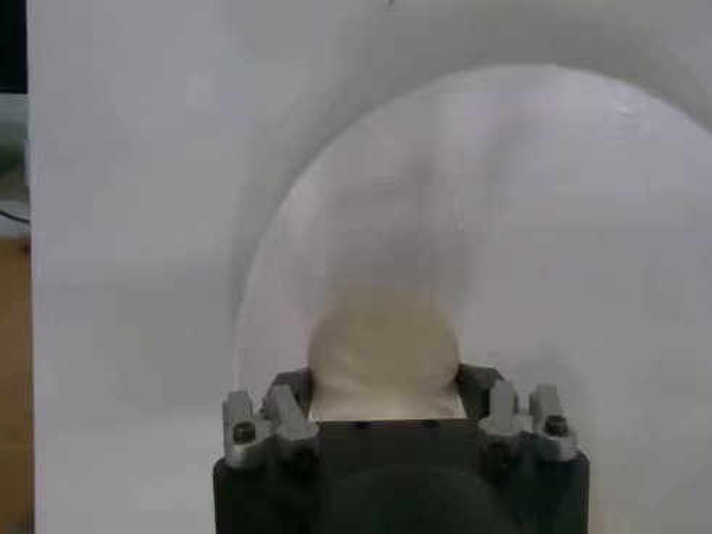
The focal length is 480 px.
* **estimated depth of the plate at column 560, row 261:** 0.273 m
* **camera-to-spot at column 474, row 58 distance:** 0.281 m
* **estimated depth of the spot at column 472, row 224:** 0.272 m
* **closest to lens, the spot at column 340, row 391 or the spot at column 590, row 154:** the spot at column 340, row 391
